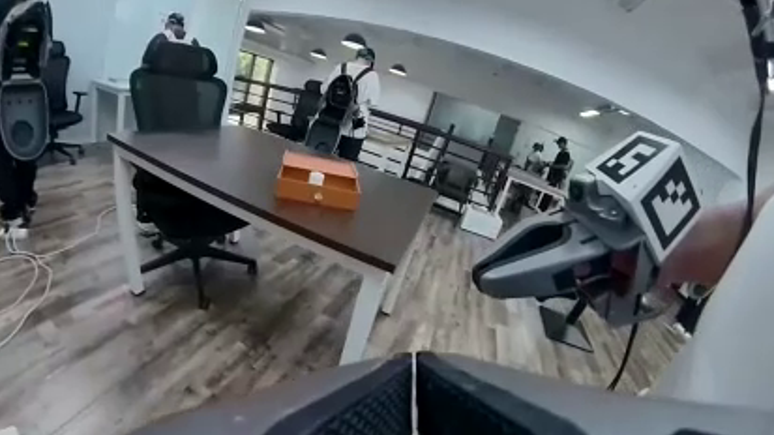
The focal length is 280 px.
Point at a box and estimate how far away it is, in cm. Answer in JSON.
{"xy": [340, 179], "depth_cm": 92.5}
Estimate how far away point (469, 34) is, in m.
3.299
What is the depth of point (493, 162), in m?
3.925
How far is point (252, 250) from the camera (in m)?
1.743
